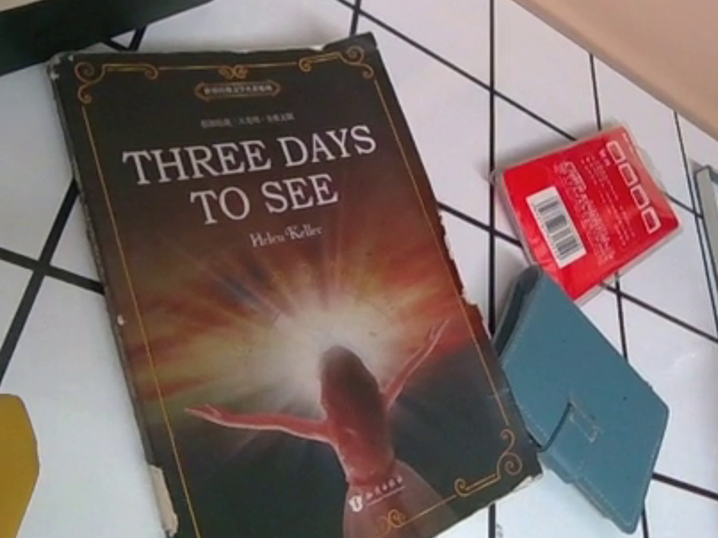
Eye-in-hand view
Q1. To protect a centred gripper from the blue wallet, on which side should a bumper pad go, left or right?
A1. right

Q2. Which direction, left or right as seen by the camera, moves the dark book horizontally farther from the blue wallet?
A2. left

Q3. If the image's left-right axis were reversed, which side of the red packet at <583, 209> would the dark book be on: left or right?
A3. right

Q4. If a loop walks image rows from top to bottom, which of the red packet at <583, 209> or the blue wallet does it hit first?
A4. the red packet

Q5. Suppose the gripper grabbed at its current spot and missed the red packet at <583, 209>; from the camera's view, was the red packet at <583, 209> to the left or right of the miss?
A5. right

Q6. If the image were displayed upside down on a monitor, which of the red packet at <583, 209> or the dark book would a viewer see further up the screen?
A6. the dark book

